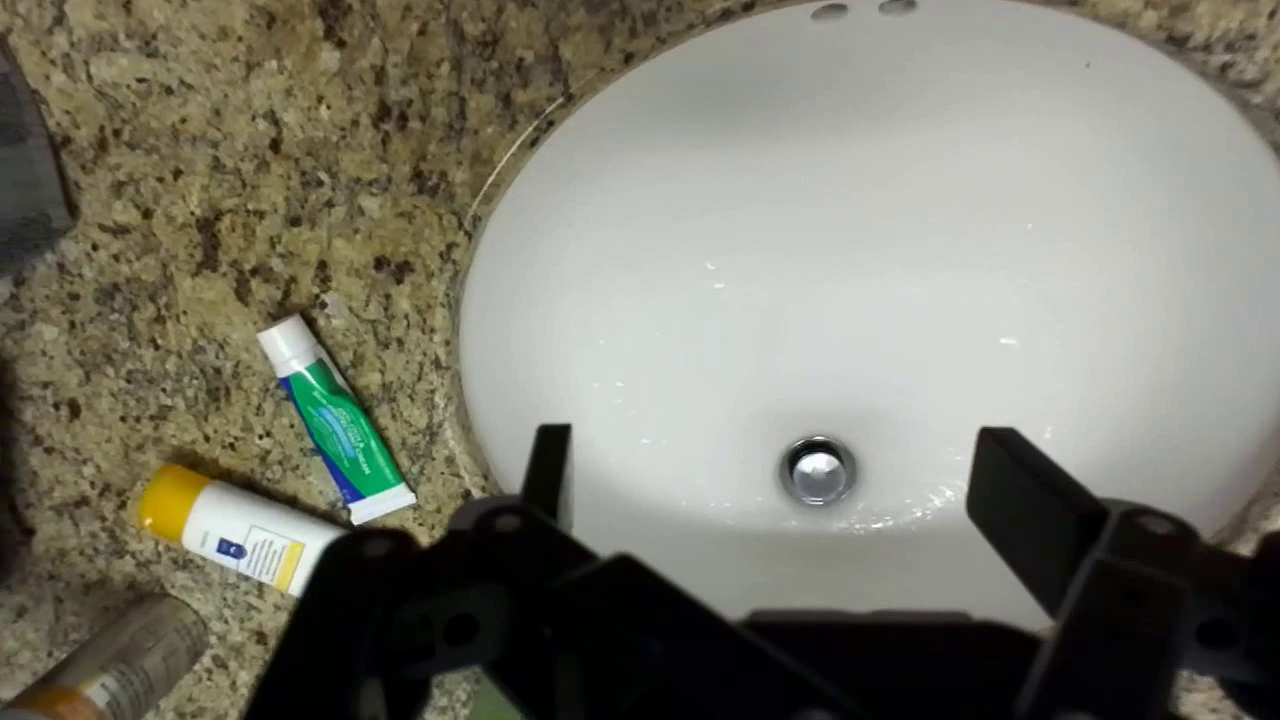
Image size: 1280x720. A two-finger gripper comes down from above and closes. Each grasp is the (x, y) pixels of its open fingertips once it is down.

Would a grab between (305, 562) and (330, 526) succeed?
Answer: No

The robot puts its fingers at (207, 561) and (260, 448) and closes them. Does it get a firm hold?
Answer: Yes

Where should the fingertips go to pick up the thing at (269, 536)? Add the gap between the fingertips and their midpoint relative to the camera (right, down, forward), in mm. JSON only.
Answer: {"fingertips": [[294, 587], [342, 500]], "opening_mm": 68, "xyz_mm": [-183, 102, 413]}

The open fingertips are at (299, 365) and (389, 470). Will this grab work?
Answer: No

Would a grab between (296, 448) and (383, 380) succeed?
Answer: Yes

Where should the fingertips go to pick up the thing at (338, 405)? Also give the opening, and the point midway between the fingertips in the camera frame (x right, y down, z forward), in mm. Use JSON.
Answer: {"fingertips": [[303, 436], [387, 402]], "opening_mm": 54, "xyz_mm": [-160, 30, 393]}

